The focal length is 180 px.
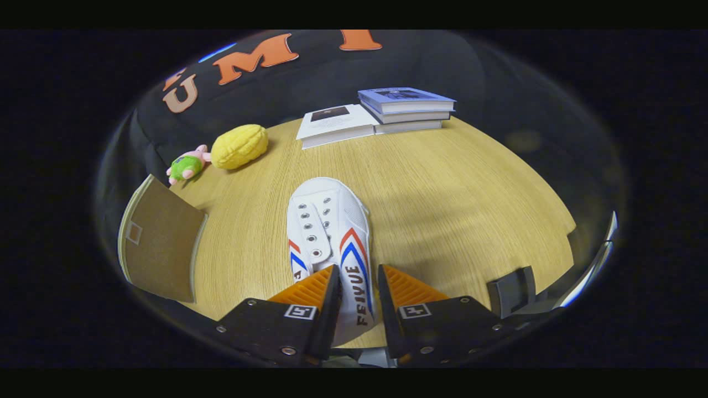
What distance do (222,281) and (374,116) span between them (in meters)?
0.469

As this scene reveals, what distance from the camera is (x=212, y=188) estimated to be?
347 mm

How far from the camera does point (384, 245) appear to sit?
0.638ft

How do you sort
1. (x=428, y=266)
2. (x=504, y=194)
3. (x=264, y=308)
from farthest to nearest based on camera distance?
(x=504, y=194) > (x=428, y=266) > (x=264, y=308)

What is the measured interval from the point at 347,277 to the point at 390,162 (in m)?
0.226

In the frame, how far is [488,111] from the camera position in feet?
2.011

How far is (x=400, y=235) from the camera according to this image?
199 mm

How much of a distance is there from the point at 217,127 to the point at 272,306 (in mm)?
927

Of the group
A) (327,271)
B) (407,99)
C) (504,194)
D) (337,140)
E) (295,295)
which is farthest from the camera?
(337,140)

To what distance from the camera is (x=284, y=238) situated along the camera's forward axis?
0.221 metres

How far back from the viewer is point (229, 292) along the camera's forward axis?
0.172 meters

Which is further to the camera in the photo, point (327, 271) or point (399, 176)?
point (399, 176)

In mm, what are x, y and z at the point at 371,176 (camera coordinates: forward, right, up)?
(273, 19, 53)

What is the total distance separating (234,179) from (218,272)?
0.249 metres

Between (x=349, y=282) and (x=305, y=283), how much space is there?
0.035 metres

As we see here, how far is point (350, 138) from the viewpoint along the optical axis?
36.7 cm

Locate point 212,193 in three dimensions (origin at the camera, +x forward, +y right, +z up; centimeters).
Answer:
(33.2, -35.7, 3.7)

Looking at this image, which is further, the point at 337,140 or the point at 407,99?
the point at 337,140

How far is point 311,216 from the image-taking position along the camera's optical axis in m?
0.176

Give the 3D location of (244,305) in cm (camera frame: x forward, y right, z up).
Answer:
(6.5, -5.9, -5.9)

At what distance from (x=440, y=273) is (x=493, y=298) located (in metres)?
0.068

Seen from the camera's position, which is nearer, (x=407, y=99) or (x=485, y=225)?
(x=485, y=225)

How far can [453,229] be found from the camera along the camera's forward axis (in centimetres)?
19.0
